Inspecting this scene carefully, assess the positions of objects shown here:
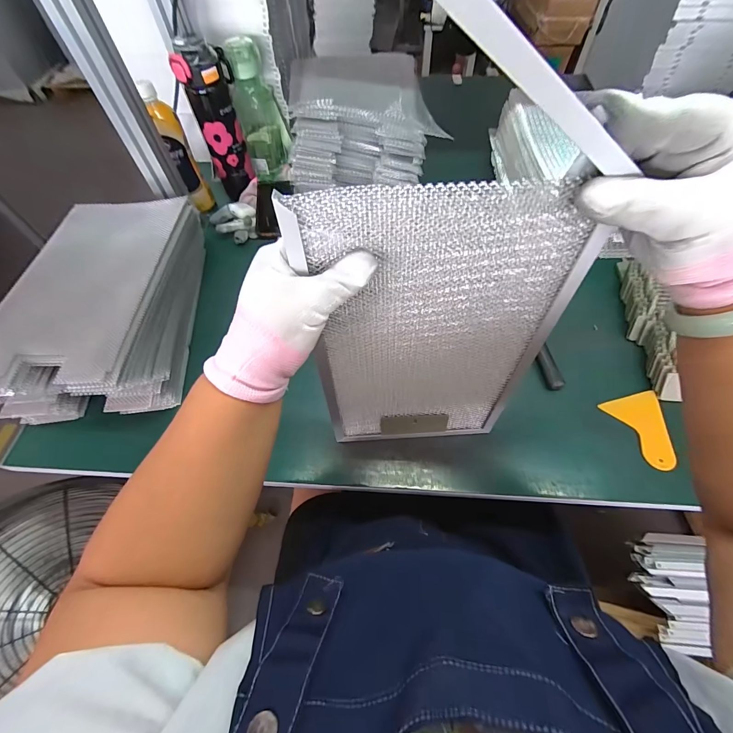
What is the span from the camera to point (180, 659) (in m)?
0.194

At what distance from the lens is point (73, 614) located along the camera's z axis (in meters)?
0.219

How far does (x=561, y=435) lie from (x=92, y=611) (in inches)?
20.81

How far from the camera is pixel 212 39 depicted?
2.097ft

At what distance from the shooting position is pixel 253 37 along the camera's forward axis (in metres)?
0.634

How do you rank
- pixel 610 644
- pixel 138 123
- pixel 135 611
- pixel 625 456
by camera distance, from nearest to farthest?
pixel 610 644, pixel 135 611, pixel 625 456, pixel 138 123

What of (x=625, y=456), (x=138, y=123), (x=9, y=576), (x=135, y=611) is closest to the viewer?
(x=135, y=611)

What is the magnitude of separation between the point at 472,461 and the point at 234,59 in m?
0.814

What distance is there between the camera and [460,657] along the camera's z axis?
0.585 ft

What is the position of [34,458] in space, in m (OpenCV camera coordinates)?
(-0.496, 0.138, 0.508)

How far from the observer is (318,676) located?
0.598 feet

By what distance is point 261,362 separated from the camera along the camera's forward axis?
0.745ft

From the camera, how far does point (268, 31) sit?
627mm

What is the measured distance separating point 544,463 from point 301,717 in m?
0.445

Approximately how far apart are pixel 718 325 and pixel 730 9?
2.990 feet

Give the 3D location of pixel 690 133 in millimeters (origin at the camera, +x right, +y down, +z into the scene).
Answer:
(158, -114, 166)

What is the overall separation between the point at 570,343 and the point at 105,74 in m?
0.741

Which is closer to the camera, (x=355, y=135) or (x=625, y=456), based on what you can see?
(x=625, y=456)

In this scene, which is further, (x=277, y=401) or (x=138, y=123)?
(x=138, y=123)

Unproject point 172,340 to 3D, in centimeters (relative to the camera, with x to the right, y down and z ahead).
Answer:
(-28.7, -3.9, 50.3)

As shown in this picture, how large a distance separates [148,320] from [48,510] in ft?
1.505

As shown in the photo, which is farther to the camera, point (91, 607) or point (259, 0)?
point (259, 0)

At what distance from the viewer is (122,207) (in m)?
0.567
